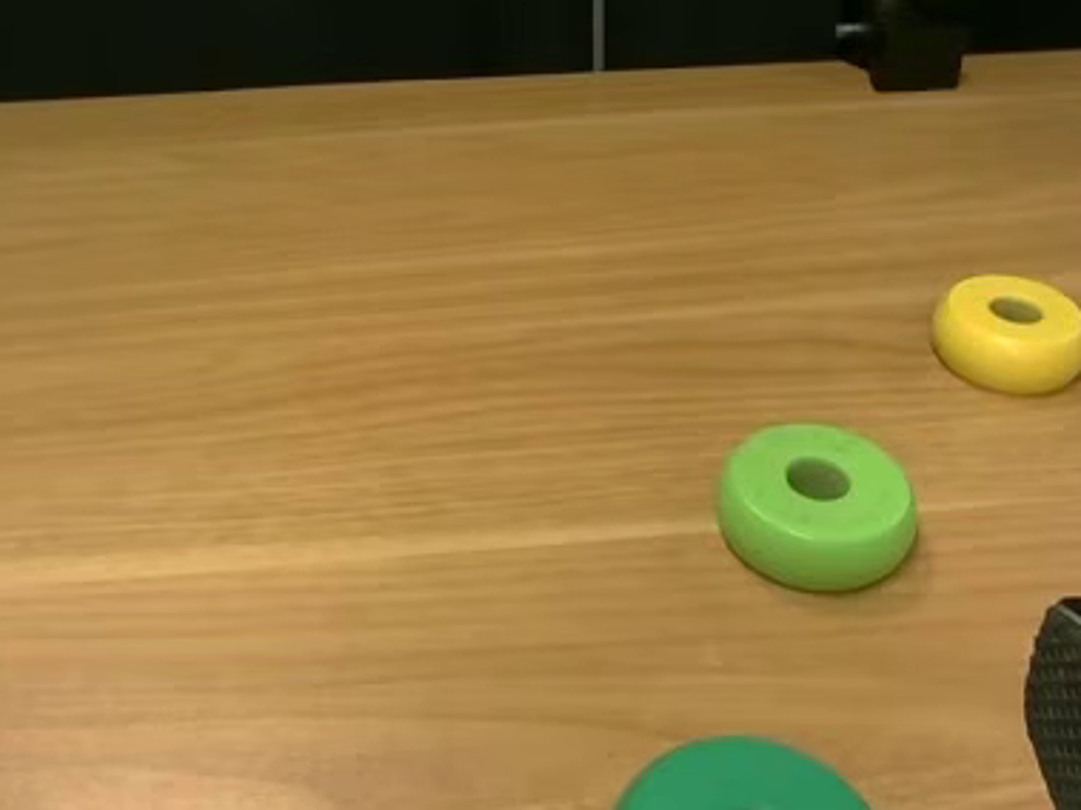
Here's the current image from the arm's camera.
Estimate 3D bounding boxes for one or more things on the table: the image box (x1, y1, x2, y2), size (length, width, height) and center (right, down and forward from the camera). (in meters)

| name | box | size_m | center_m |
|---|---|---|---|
| light green ring | [719, 425, 918, 593] | [0.049, 0.045, 0.020] | [0.072, 0.030, 0.311] |

